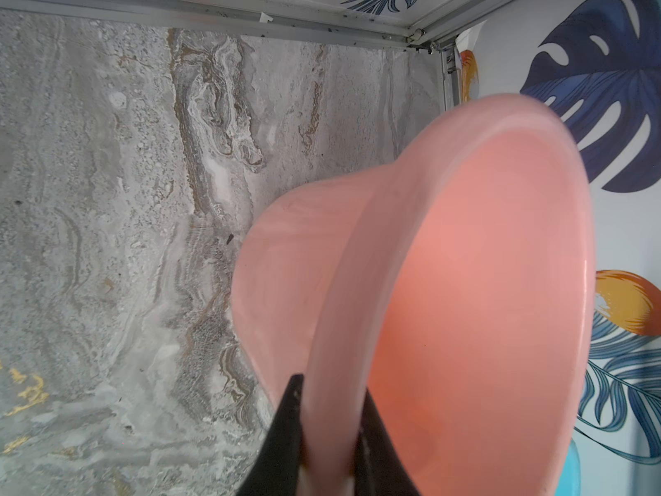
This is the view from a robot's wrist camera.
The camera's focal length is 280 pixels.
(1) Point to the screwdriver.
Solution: Not found.
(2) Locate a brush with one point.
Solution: Not in view.
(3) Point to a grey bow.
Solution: Not in this picture.
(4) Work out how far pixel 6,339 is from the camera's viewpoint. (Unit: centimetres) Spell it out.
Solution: Sixteen centimetres.
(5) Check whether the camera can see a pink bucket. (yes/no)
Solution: Yes.
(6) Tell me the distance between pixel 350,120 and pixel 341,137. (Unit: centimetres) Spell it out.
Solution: Two centimetres.
